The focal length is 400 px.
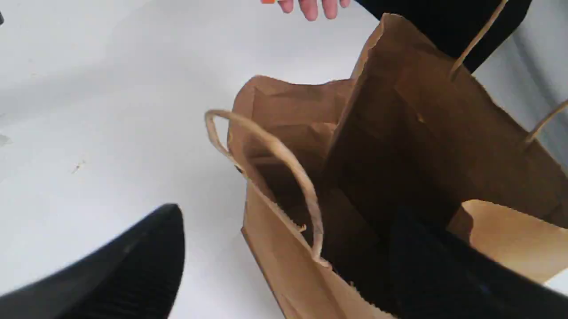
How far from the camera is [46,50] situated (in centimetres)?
60.9

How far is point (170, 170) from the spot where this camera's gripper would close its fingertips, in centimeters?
40.9

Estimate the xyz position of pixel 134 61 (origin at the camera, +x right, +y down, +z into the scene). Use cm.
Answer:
(-23.1, -13.7, 61.2)

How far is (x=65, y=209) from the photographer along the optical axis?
0.46m

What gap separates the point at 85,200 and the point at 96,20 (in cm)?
34.1

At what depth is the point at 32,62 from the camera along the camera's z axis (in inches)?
23.34

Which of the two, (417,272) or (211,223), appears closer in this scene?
(417,272)

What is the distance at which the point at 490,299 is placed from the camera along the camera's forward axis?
0.224 feet

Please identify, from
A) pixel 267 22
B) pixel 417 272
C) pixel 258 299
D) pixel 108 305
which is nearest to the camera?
pixel 108 305

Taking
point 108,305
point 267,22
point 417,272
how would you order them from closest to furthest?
point 108,305 < point 417,272 < point 267,22

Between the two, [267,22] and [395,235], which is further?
[267,22]

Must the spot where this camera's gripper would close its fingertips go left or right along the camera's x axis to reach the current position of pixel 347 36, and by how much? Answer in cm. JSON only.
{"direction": "right", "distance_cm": 10.7}

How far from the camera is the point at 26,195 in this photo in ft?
1.54

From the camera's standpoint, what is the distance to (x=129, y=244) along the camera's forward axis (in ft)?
0.29

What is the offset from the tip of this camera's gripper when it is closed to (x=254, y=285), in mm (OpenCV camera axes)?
(-35, 118, 304)

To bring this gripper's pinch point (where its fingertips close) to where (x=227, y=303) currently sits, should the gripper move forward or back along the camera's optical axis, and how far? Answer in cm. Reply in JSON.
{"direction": "forward", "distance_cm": 29.2}

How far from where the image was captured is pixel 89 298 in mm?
66

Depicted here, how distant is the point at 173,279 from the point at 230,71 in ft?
1.75

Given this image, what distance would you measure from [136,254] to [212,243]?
0.38 meters

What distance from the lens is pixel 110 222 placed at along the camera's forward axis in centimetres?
45.7

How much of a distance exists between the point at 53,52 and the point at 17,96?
9.4 centimetres

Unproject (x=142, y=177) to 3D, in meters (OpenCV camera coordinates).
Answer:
(-0.176, 0.033, 0.495)

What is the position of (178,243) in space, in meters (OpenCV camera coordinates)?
(-0.030, 0.026, 0.113)

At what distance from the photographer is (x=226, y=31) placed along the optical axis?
67.3cm

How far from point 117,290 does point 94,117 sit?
523 millimetres

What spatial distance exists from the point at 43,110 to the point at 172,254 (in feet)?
1.75

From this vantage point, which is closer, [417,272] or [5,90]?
[417,272]
